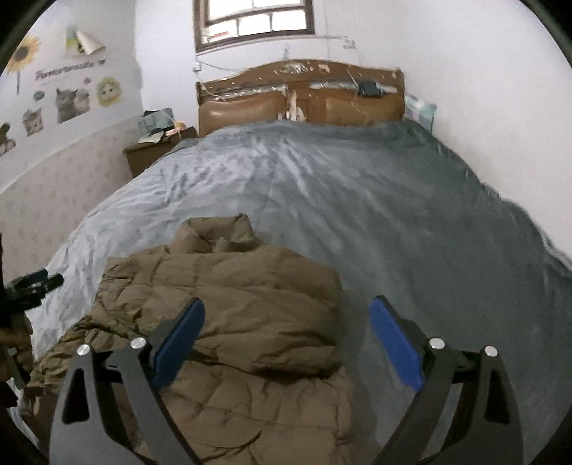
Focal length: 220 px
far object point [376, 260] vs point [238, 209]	point [238, 209]
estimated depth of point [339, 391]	22.2 centimetres
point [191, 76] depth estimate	158.4 centimetres
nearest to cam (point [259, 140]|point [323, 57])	point [259, 140]
